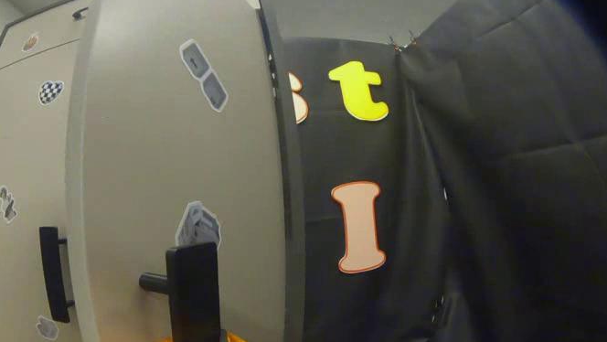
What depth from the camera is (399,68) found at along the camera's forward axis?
3.585ft

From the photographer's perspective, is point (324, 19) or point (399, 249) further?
point (324, 19)

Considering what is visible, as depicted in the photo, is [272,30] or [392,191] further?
[392,191]

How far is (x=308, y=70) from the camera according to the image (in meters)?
0.992

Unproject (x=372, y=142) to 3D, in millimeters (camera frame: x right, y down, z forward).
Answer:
(238, -113, 978)

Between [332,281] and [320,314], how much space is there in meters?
0.124

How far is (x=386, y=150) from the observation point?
3.224 ft

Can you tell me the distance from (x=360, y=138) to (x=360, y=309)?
624mm

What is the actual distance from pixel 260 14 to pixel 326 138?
61.3 centimetres

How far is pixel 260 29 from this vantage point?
0.341 m

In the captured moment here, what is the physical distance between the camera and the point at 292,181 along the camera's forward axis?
303 millimetres

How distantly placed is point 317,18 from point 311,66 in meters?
0.314

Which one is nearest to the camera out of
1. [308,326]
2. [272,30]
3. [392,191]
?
[272,30]

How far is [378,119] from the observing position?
1007 mm

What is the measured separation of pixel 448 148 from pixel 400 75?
39.5cm

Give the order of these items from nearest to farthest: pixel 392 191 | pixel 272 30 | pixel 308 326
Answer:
1. pixel 272 30
2. pixel 308 326
3. pixel 392 191

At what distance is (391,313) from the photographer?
0.878 metres

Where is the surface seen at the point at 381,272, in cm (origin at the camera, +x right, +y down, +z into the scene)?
(27.6, 35.6, 89.3)

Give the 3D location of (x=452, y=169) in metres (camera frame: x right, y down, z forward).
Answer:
(0.492, -0.024, 0.866)

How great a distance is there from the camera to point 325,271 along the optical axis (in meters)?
0.844

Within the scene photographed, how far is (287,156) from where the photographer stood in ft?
1.008

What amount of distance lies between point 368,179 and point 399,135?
0.755ft
